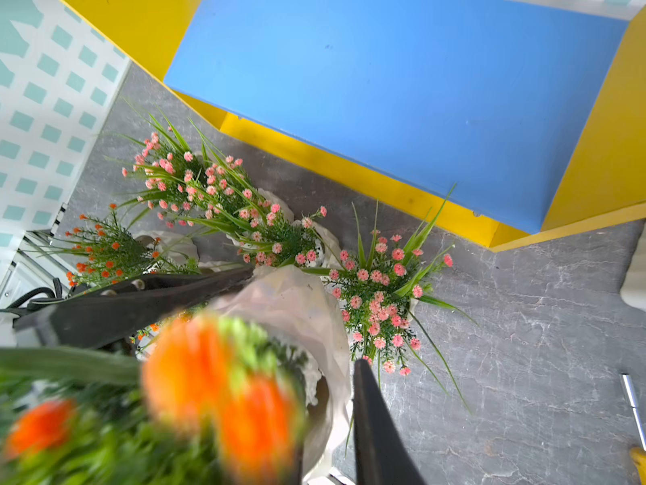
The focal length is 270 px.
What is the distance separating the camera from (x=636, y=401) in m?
0.319

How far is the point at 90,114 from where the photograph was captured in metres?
0.637

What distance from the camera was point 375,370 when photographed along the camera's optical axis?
1.312 feet

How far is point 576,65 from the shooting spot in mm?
251

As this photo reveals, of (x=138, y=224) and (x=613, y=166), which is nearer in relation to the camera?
(x=613, y=166)

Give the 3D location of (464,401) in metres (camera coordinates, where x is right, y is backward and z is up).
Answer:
(0.188, -0.369, -0.197)

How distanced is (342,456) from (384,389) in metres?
0.108

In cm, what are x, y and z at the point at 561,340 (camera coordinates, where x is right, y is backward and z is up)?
(30.3, -34.9, -11.6)

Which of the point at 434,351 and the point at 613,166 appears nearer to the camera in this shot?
the point at 613,166

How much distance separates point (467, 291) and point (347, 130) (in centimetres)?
26.3

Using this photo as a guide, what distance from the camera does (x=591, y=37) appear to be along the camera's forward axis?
25.0cm

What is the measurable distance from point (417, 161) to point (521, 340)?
26.8cm

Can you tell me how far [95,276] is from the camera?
35.6cm

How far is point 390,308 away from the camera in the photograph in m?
0.260

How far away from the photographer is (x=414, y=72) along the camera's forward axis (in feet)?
0.953

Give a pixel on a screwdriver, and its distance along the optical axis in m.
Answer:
[638,420], 0.318 m

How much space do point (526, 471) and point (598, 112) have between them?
1.261 ft
